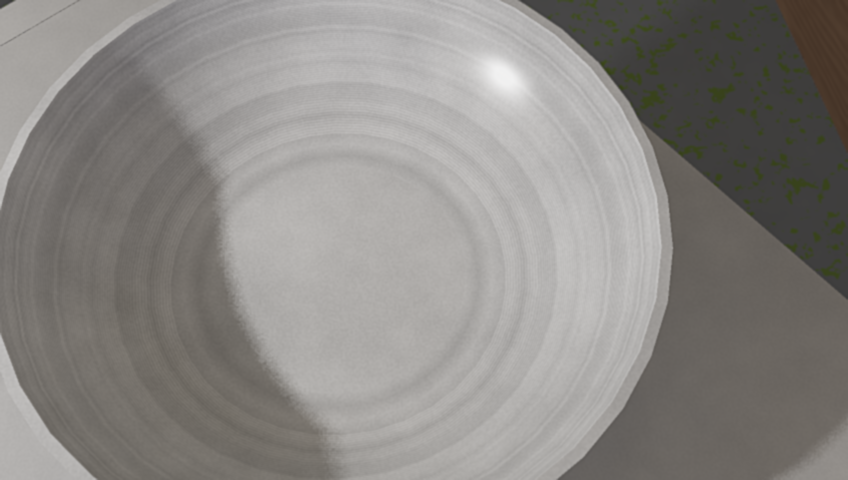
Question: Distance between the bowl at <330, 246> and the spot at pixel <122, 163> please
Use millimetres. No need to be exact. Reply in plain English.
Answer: The real-world distance between the bowl at <330, 246> and the spot at pixel <122, 163> is approximately 67 mm.

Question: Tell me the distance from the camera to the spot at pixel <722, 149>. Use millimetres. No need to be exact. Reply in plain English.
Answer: From the viewpoint of this photo, the spot at pixel <722, 149> is 944 mm away.

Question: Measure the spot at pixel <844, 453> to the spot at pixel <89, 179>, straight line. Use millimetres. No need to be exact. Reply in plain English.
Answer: The spot at pixel <844, 453> and the spot at pixel <89, 179> sit about 231 mm from each other.

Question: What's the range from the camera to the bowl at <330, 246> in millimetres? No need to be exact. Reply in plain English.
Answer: The camera is separated from the bowl at <330, 246> by 306 mm.

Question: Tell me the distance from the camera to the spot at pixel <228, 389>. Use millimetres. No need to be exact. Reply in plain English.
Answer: The camera sees the spot at pixel <228, 389> at a depth of 284 mm.

